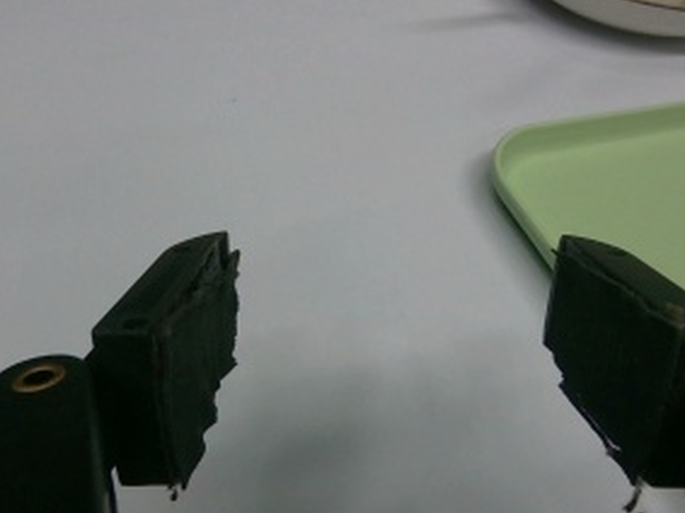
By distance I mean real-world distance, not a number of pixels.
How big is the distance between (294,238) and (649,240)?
0.474 ft

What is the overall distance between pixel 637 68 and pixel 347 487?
0.976ft

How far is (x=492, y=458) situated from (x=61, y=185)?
0.20 meters

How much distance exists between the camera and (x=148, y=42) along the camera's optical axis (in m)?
0.30

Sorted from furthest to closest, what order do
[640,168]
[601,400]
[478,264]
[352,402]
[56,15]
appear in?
1. [56,15]
2. [640,168]
3. [478,264]
4. [352,402]
5. [601,400]

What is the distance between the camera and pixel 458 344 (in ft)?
0.58

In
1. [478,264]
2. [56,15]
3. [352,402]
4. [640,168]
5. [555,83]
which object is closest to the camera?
[352,402]

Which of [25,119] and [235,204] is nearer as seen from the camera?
[235,204]

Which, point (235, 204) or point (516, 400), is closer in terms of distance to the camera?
point (516, 400)

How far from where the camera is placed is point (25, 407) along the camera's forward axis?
62 mm

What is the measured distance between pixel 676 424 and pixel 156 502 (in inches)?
4.94

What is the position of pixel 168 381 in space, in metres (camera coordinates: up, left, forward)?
(-0.017, 0.023, 0.071)

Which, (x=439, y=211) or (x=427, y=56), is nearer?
(x=439, y=211)

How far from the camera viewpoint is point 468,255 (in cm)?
20.5

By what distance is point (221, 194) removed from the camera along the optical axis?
0.724ft

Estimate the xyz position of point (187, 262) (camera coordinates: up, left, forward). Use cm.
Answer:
(-0.1, 2.6, 8.8)

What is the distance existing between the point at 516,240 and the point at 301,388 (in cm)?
10.6

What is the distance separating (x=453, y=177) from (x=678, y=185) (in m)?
0.10

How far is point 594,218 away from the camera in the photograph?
0.720 ft

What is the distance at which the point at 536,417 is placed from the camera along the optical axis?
0.531 ft

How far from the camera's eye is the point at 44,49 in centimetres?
29.1

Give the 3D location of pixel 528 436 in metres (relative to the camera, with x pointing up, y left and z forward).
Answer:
(-0.054, -0.056, 0.157)

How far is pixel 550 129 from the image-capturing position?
9.47 inches
